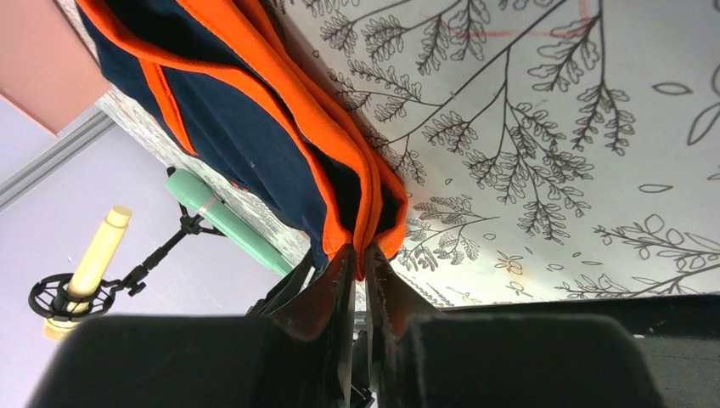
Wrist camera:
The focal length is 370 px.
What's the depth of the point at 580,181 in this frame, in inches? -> 3.4 inches
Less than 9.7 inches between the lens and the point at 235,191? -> nope
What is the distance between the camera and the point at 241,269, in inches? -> 33.5 inches
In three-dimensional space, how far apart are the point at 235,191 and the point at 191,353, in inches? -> 16.5 inches
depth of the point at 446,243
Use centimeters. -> 16.2 centimeters
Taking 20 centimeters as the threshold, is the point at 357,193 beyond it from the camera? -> nope
